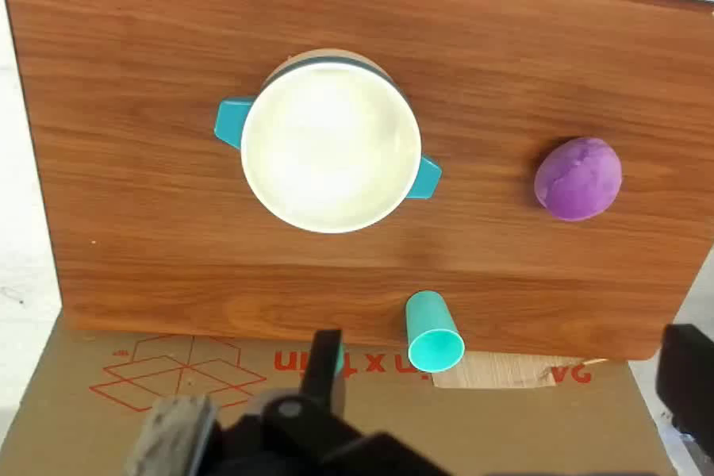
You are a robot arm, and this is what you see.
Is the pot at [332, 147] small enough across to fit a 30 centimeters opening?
Yep

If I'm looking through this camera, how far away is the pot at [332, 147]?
436 millimeters

